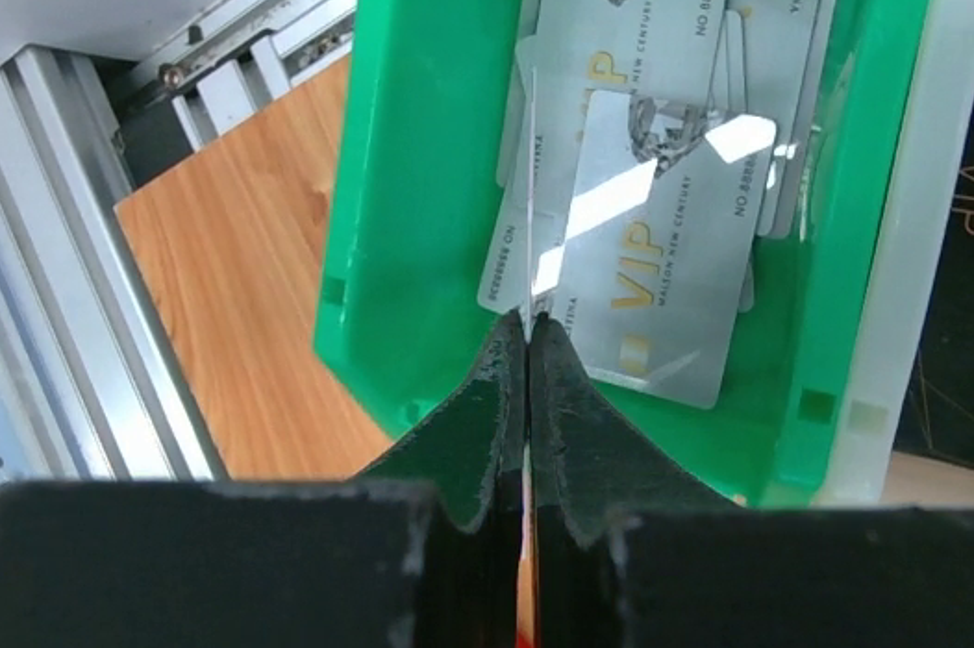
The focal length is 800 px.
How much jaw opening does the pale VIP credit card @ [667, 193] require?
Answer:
0.053 m
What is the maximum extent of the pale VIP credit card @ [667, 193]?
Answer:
0.085 m
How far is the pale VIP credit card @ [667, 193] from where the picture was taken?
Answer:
0.230 m
